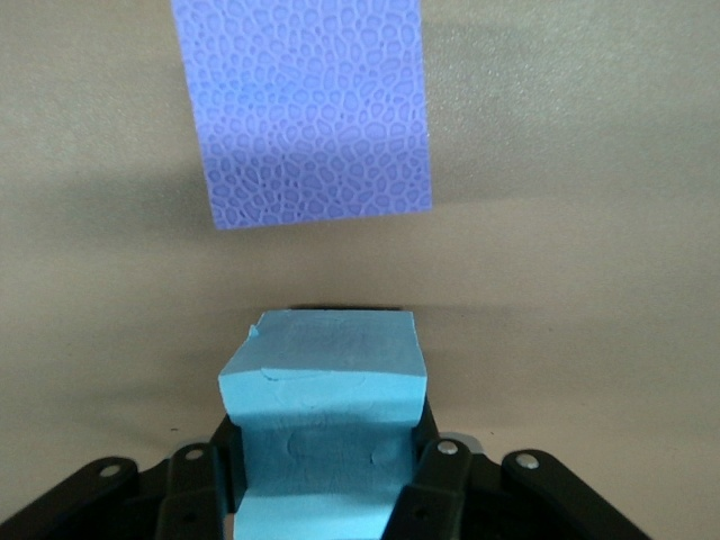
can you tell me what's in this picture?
a black gripper holds a light blue block over a plain beige surface, with a purple-blue piece with a pebbly cell-like pattern lying ahead of it.
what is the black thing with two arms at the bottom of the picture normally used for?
it's a gripper, used for grabbing and holding objects.
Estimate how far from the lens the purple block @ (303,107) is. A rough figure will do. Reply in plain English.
The camera is 100 millimeters from the purple block @ (303,107).
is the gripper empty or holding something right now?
it's holding a light blue block between its jaws.
